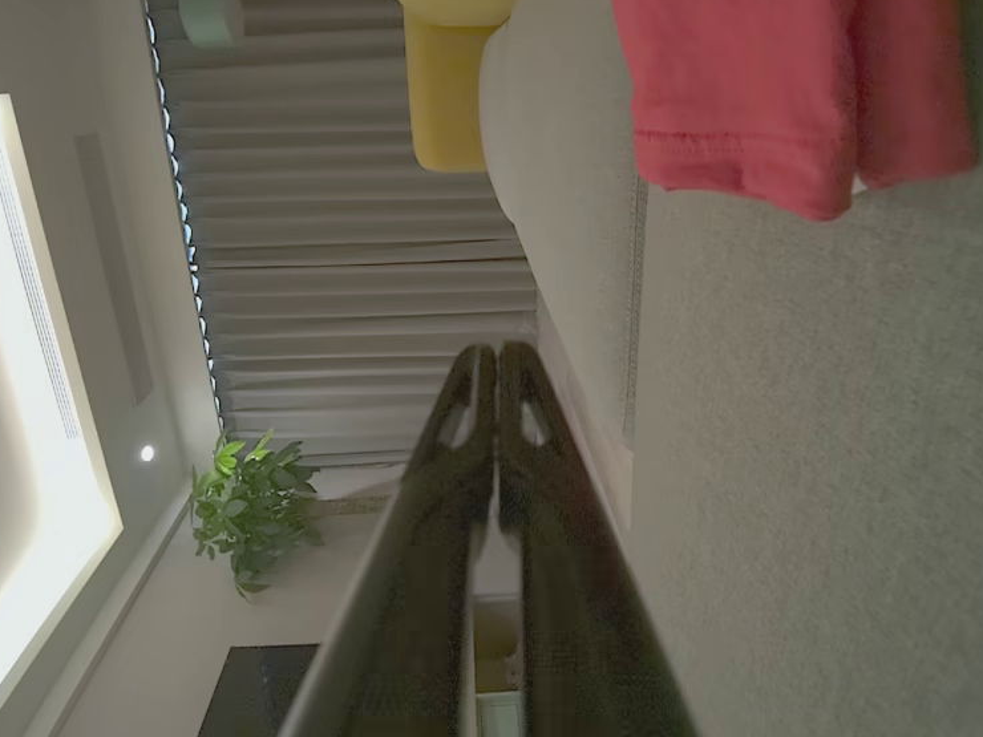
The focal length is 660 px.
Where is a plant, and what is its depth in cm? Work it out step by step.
Pixel: (251, 495)
Edge pixels: (196, 551), (306, 465)
Span in pixels = √((306 - 196)² + (551 - 465)²) = 140 px
True span ≈ 73.2 cm
Depth = focal length · true span / span in pixels = 660 · 73.2 / 140 = 345.1 cm
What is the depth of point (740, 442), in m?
0.248
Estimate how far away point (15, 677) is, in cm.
258.8
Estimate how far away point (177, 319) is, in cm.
385.9
